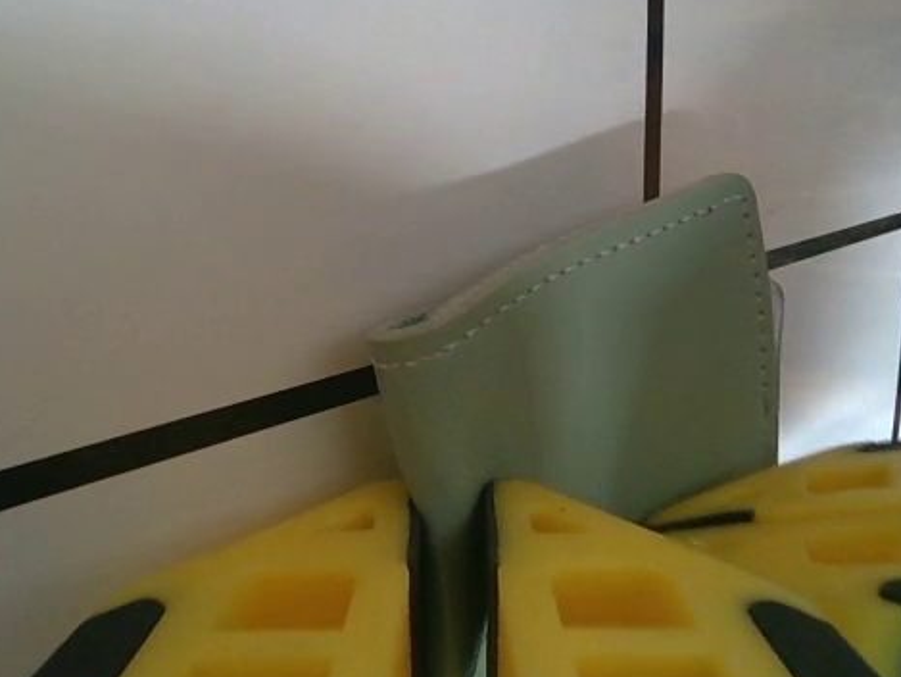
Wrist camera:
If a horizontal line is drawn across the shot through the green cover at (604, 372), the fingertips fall below it.
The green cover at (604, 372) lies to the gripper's right.
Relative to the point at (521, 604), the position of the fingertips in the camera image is higher.
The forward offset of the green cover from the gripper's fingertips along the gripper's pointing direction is 1 cm.
